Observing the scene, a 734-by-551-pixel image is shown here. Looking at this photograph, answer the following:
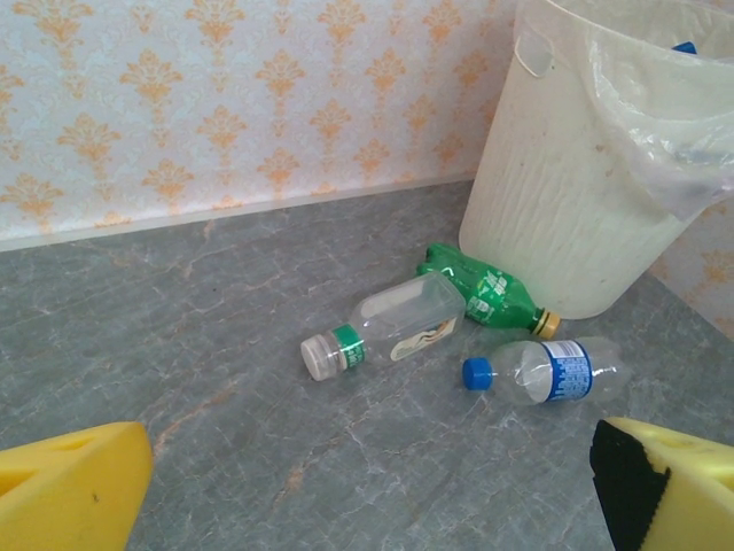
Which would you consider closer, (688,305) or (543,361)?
(543,361)

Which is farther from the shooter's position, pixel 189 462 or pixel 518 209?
pixel 518 209

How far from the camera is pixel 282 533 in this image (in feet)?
1.089

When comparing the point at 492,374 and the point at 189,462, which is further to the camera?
the point at 492,374

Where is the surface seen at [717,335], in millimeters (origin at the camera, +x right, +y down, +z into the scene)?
(448, 74, 562)

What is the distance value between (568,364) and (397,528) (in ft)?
0.693

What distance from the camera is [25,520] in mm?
64

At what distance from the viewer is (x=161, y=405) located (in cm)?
38.7

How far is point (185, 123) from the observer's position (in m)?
0.519

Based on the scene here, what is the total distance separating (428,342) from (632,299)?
1.050ft

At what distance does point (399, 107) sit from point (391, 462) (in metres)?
0.472

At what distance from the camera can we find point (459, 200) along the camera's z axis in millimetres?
690

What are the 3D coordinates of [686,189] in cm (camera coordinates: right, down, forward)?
(26.3, -7.0, 36.1)

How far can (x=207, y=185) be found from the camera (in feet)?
1.914

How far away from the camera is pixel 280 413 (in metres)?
0.399

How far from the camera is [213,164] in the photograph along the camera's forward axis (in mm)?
569

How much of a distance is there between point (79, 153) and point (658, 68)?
0.552 m

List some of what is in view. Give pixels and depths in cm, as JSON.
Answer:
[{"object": "bin", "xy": [574, 172], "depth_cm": 41.1}, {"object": "blue cap", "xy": [477, 373], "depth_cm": 41.4}, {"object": "green cap", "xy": [350, 346], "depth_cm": 41.3}]
